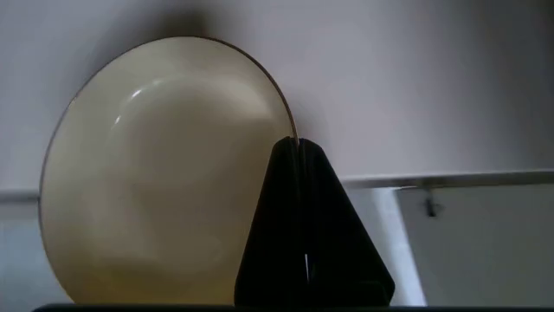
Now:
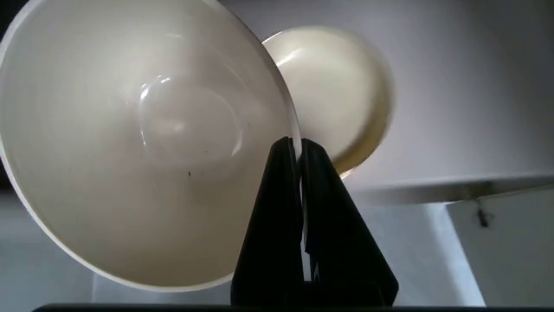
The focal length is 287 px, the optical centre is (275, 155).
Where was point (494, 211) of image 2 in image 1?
[444, 202]
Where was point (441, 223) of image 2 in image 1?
[387, 206]
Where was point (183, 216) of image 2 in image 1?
out of view
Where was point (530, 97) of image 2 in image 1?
[508, 79]
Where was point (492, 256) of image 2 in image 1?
[435, 246]
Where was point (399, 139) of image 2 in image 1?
[354, 122]
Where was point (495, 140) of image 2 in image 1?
[465, 130]
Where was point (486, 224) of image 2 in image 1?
[433, 214]
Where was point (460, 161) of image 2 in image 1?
[424, 154]
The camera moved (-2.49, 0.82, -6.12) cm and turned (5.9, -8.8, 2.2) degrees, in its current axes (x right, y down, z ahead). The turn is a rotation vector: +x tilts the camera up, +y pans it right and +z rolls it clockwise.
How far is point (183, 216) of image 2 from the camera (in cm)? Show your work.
In image 1: out of view, so can't triangulate
Estimated depth: about 17.2 cm
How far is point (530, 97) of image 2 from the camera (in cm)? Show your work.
In image 1: (508, 79)
Lens distortion: small
With the camera's turn undone = (508, 79) rotated by (-5.9, 8.8, -2.2) degrees = (581, 90)
Parallax in x = 581 - 530 = 51 px
Pixels from centre = 581 - 275 = 306 px
Depth = (focal length * move right - pixels from centre * move ahead) / parallax = (287 * (-2.49) - 306 * (-6.12)) / 51 = (-714.63 - (-1872.72)) / 51 = 1158.09 / 51 = 22.7 cm
